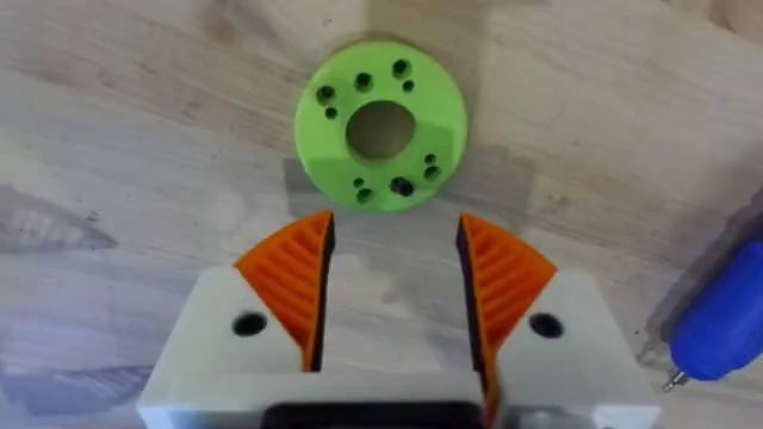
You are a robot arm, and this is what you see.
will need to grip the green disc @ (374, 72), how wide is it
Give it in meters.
0.088 m

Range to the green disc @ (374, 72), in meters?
0.211 m

